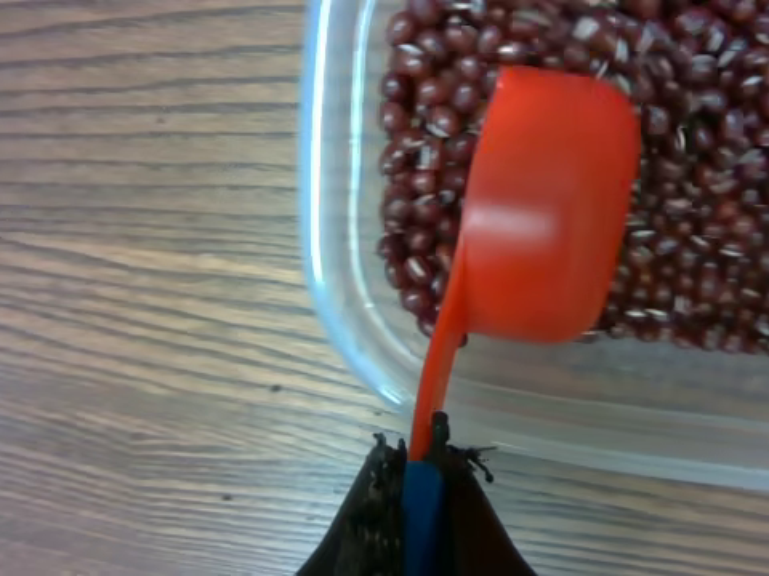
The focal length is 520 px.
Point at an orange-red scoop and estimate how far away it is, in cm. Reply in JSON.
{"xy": [555, 167], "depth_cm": 9.6}
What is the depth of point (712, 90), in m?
0.120
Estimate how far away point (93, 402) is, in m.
0.201
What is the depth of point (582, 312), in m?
0.103
